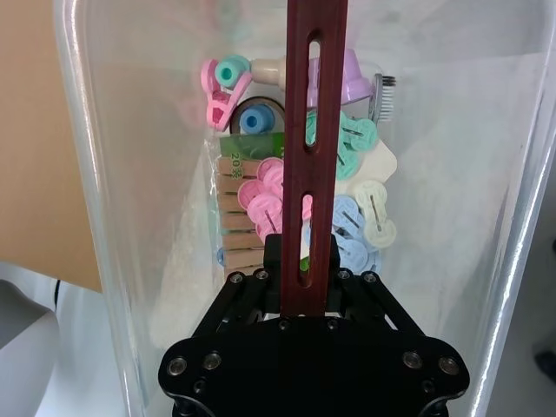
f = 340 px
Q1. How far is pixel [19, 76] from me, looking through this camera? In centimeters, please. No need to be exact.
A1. 34 cm

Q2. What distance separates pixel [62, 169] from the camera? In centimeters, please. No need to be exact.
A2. 36 cm

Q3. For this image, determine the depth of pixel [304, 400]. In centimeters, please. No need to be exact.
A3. 10 cm

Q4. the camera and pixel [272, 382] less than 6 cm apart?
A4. no

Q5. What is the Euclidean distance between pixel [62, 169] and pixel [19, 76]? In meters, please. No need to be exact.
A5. 0.10 m

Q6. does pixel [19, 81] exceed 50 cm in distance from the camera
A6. no

